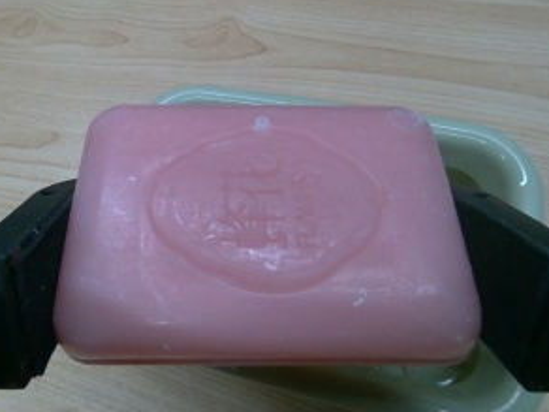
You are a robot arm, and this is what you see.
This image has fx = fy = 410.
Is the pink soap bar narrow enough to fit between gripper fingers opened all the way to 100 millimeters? Yes
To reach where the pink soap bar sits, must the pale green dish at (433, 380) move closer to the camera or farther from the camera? Closer
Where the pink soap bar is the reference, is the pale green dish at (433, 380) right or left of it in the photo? Right
